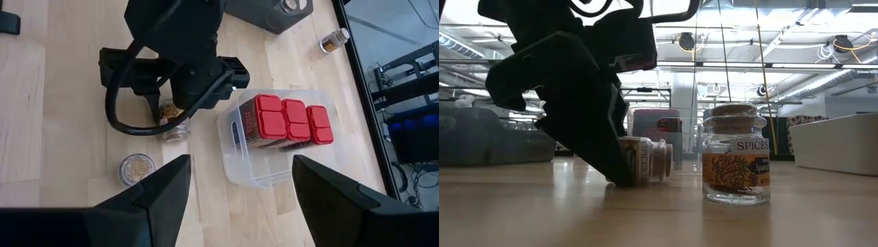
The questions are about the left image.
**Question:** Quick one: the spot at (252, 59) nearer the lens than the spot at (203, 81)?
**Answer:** No.

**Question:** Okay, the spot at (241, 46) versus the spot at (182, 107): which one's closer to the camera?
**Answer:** Of the spot at (241, 46) and the spot at (182, 107), the shallower in depth is the spot at (182, 107).

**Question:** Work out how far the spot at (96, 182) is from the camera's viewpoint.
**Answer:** Measured from the camera, the spot at (96, 182) is 0.276 metres away.

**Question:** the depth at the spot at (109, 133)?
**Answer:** The distance between the camera and the spot at (109, 133) comes out to 0.297 metres.

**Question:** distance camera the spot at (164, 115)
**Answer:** The camera sees the spot at (164, 115) at a depth of 0.313 metres.

